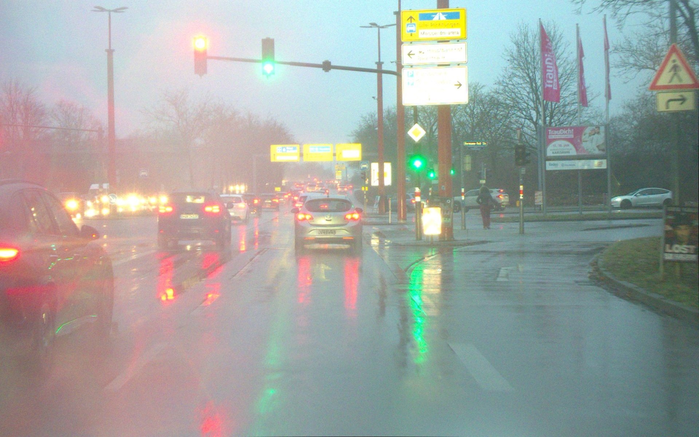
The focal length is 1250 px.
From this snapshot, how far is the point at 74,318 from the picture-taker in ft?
29.1

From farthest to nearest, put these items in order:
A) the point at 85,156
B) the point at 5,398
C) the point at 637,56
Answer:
the point at 85,156 → the point at 637,56 → the point at 5,398

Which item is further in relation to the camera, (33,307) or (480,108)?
(480,108)

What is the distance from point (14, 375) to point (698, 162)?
1360 centimetres

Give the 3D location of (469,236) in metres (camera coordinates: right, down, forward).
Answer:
(3.56, 0.65, 36.17)

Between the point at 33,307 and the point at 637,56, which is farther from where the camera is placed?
the point at 637,56

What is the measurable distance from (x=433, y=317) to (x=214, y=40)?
10638 millimetres

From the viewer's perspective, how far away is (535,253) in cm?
3773

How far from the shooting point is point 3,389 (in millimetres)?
8608

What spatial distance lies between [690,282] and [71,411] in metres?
12.8

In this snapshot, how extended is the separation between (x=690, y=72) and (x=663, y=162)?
4.77 feet

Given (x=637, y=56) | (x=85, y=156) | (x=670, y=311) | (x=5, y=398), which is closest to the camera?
(x=5, y=398)

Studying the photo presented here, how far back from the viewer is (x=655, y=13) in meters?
19.5

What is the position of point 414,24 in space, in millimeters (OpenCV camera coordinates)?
(2052, -5749, 38006)

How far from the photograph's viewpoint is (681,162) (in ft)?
64.4

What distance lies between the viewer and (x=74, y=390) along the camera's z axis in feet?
29.7

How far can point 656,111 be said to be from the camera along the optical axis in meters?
19.7

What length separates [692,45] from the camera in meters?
19.5

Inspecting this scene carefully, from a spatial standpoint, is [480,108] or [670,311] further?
[480,108]

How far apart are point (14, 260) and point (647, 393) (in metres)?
13.1

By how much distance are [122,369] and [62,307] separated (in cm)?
231

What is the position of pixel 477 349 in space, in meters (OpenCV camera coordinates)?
(3.74, 3.87, 35.90)

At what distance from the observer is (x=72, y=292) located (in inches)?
340
